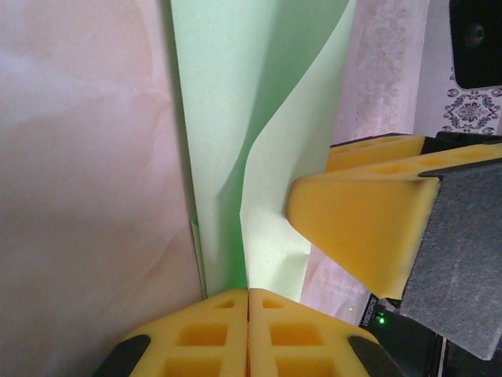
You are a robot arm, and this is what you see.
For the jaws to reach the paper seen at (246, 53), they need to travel 1 millimetre left, 69 millimetres up and 18 millimetres forward.
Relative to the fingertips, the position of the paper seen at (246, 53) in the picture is higher.
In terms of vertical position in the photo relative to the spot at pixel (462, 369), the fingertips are further up.
